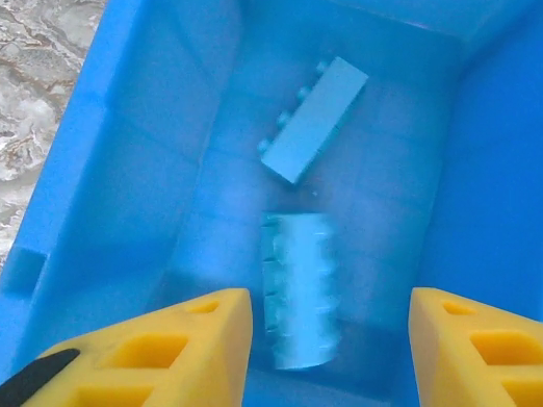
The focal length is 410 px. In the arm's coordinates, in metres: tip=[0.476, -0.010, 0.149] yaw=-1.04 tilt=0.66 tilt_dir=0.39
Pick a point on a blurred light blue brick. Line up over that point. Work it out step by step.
Blurred light blue brick: at (300, 287)
Spot straight below the gripper: (308, 278)
Gap right in the picture ≈ -0.003 m
Gap up in the picture ≈ -0.004 m
Picture right, in the arm's axes = (cos(yaw), sin(yaw)) = (cos(-1.04), sin(-1.04)) = (0.506, -0.862)
Picture up, in the arm's axes = (-sin(yaw), cos(yaw)) = (0.862, 0.506)
Move = gap right × picture right + gap up × picture up = -0.003 × (0.506, -0.862) + (-0.004) × (0.862, 0.506) = (-0.005, 0.001) m
Target = tip + move = (0.476, -0.010) + (-0.005, 0.001) = (0.471, -0.009) m
Length of the move = √((-0.005)² + 0.001²) = 0.005 m
Lined up before moving (within 0.02 m)? 0.005 < 0.02, so yes
